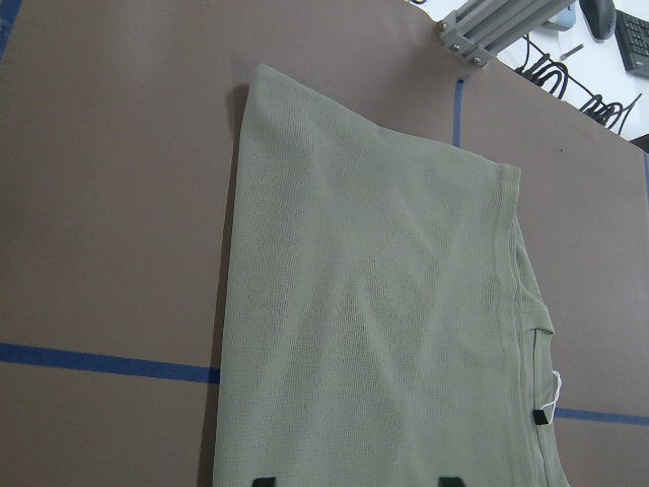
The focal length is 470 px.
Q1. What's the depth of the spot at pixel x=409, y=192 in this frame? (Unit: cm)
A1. 45.0

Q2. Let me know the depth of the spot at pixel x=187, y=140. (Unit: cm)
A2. 34.6

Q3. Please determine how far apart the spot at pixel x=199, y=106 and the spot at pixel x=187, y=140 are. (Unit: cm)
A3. 3.1

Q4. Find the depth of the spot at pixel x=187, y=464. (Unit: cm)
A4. 29.7

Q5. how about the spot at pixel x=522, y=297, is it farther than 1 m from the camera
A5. no

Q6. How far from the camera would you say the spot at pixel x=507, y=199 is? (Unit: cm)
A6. 52.4

